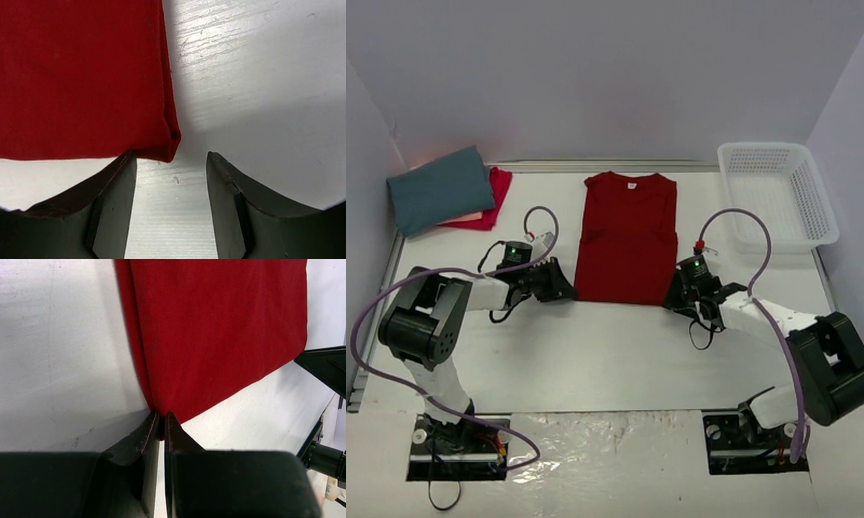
Measured against the claw, the deep red t-shirt at pixel x=57, y=52 lies left.
Moving straight along its axis, the tool tip reaches the level of the deep red t-shirt at pixel x=57, y=52 after 51 millimeters.
